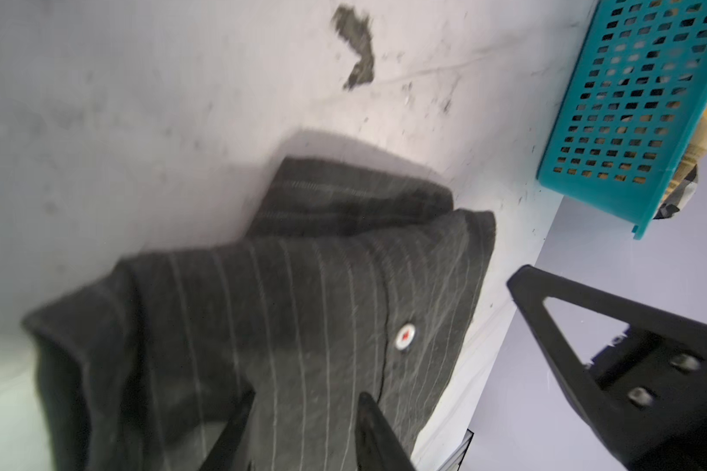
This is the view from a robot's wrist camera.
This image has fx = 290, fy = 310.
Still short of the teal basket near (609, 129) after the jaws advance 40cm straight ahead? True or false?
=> false
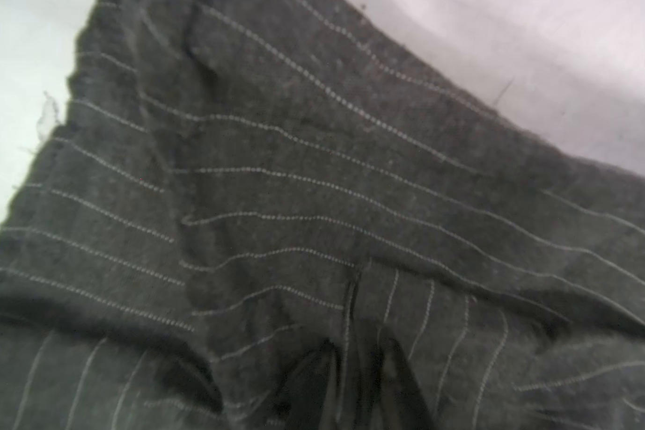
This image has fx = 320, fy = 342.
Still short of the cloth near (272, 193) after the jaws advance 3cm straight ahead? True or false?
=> false
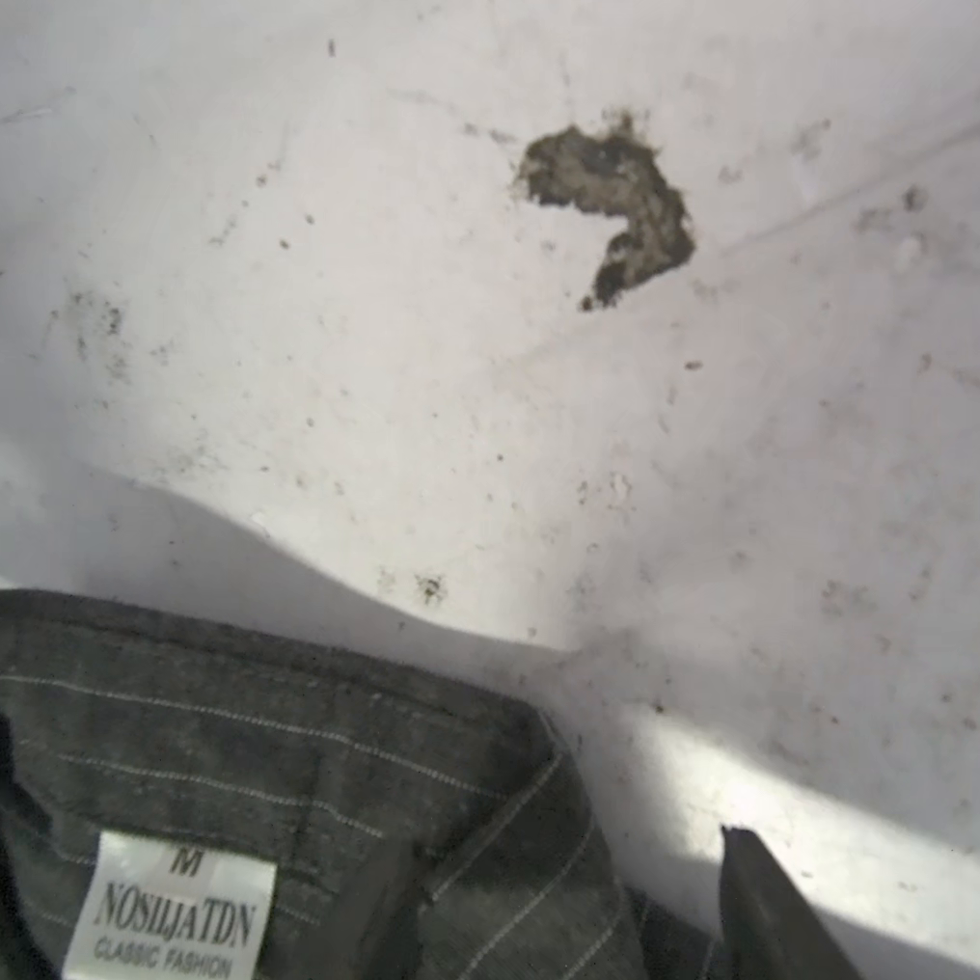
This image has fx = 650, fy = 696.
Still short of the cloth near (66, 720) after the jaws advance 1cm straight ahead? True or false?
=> true
